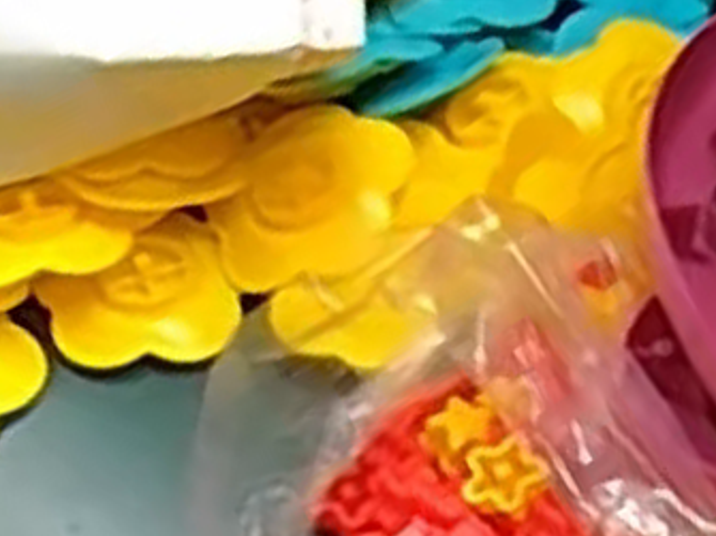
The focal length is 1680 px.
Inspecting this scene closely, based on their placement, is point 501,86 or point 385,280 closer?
point 385,280

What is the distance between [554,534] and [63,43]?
0.23 metres

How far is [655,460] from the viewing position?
500 mm

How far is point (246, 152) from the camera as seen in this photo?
63.2cm

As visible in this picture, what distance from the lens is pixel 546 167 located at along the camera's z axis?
0.61m

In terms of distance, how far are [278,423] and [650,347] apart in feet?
0.39

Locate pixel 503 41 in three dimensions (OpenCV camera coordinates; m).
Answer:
(0.058, -0.090, 0.671)

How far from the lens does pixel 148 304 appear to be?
0.61m

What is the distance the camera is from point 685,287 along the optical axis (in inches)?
19.66

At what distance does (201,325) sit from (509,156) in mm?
126

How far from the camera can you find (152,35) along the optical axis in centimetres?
55.7

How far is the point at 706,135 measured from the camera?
56.8 cm

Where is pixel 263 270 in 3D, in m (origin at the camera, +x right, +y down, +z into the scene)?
(-0.034, 0.001, 0.608)

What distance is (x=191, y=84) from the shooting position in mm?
569

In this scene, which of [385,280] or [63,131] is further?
[63,131]

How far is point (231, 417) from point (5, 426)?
94mm

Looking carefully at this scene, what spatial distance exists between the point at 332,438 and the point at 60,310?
128mm

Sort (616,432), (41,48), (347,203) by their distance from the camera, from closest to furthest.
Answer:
(616,432) → (41,48) → (347,203)

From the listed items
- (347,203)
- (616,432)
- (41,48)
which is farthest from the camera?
(347,203)

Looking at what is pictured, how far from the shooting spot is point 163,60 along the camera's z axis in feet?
1.82

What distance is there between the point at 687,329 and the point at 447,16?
9.31 inches

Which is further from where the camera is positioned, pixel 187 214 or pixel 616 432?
pixel 187 214

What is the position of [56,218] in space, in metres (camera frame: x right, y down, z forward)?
(-0.110, -0.018, 0.608)
